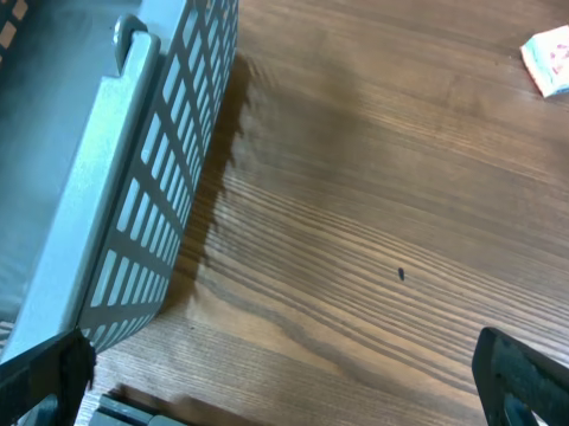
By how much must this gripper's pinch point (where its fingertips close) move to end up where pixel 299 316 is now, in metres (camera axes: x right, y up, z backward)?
(0.016, -0.069, -0.286)

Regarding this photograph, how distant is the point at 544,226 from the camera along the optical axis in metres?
0.416

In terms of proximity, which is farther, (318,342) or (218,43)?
(318,342)

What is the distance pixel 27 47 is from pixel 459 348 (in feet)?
1.802

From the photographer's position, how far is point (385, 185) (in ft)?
1.385

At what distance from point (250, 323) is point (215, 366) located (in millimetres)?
52

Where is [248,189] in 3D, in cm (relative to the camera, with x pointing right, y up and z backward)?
(-3.9, 2.5, -41.5)

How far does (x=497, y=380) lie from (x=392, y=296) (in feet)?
1.033

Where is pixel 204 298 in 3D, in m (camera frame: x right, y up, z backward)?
(-0.080, -0.086, -0.383)

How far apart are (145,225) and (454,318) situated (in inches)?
12.50

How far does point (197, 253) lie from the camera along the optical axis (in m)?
0.395

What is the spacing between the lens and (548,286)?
1.304 feet

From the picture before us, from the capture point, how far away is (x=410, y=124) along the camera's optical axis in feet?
1.458

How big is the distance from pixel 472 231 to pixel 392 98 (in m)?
0.176

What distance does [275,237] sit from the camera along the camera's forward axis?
0.402 metres

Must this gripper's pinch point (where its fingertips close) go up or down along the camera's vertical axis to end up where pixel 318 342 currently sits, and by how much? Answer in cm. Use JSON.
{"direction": "down", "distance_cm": 9.3}

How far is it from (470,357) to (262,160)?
0.292m

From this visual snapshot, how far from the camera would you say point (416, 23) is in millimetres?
485

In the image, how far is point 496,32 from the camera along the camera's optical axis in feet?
1.592

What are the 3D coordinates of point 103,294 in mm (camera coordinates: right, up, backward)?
(-83, -37, -176)

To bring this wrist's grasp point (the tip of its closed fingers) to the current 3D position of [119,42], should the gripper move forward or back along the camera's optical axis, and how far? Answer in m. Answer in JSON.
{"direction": "forward", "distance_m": 0.028}

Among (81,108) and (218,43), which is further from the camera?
(81,108)

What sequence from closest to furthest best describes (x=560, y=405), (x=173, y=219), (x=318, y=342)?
1. (x=560, y=405)
2. (x=173, y=219)
3. (x=318, y=342)

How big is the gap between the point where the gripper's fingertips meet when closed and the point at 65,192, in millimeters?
77

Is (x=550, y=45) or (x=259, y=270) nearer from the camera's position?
(x=259, y=270)

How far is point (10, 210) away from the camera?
372mm

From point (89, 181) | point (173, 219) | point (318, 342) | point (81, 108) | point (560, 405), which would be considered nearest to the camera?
point (560, 405)
